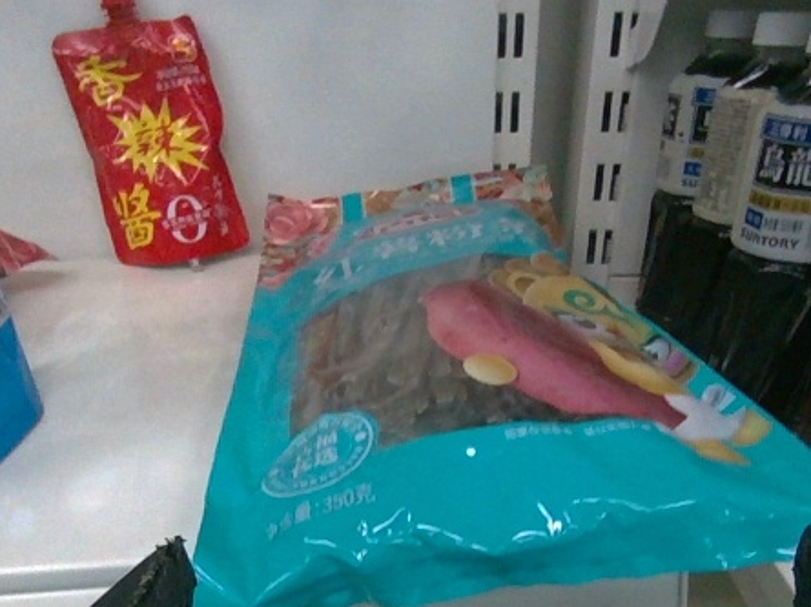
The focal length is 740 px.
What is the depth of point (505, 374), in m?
0.267
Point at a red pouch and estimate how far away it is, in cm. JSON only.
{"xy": [137, 77], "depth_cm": 45.9}
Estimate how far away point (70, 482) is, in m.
0.290
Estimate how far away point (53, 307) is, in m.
0.448
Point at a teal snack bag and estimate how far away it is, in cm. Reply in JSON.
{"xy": [456, 423], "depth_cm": 24.6}
